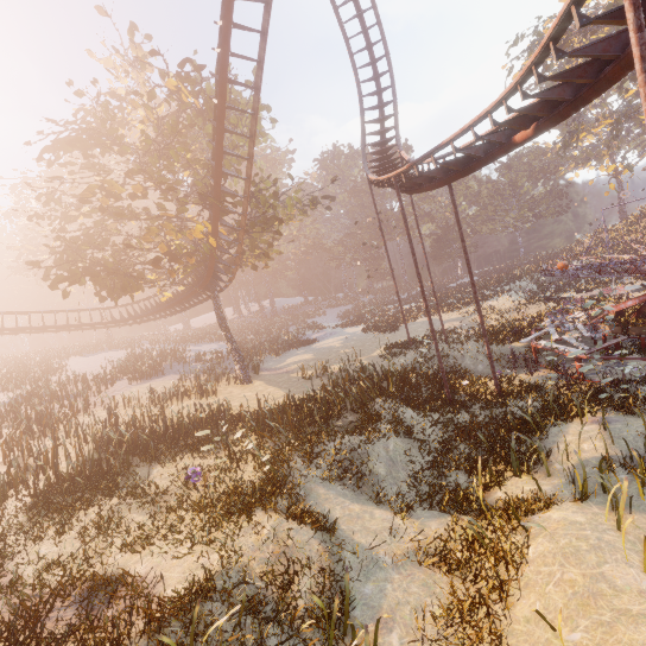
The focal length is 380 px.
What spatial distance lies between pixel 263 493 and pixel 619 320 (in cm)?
1960

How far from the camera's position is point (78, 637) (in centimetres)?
688

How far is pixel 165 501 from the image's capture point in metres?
11.5

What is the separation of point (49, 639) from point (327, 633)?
190 inches

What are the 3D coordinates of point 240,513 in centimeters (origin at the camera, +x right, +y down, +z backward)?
(-207, 477, -945)

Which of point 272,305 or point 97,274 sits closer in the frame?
point 97,274

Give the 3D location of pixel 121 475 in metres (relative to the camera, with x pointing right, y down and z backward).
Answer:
(-6.98, 5.28, -13.02)

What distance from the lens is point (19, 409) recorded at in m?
18.9

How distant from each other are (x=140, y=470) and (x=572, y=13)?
16.5 m

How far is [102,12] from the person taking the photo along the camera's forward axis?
68.1ft

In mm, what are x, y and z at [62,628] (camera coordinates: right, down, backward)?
(-4758, 5577, -6825)

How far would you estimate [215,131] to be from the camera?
56.3ft

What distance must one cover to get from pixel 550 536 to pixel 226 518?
705 cm

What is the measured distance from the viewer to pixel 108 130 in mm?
18732

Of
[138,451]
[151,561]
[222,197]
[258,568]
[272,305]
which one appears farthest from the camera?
[272,305]

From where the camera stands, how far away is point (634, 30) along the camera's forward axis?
5.06m

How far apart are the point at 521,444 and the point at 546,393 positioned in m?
3.33

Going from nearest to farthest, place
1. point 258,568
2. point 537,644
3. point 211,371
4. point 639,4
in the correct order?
point 639,4, point 537,644, point 258,568, point 211,371

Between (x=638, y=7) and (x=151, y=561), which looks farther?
(x=151, y=561)

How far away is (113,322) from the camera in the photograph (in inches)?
1353

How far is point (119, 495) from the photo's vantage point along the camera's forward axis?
465 inches

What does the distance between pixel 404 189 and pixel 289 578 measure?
15171mm

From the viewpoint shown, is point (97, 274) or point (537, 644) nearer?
point (537, 644)
